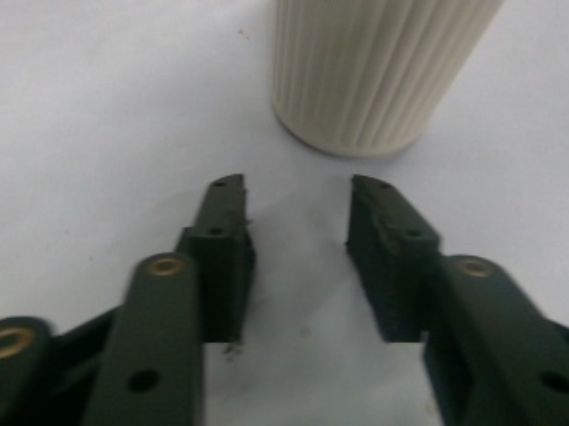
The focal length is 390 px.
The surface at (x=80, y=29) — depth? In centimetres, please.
14.5 centimeters
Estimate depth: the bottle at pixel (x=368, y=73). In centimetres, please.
9.6 centimeters
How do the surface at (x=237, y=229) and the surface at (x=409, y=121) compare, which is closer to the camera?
the surface at (x=237, y=229)
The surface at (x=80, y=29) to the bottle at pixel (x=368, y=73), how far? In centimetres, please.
11.6 centimeters
